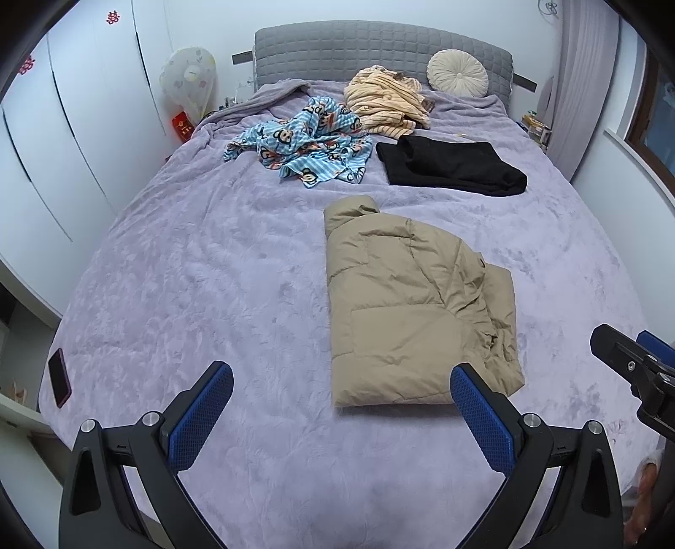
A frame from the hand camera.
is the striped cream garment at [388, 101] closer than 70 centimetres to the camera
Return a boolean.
false
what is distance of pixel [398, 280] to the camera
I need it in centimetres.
Depth: 36.3 centimetres.
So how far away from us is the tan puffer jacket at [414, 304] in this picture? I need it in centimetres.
About 34.8 centimetres.
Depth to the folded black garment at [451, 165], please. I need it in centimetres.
Roughly 69.3 centimetres.
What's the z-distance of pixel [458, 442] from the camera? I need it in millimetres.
Estimated at 321 millimetres.
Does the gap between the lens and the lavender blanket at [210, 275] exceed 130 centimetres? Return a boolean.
false
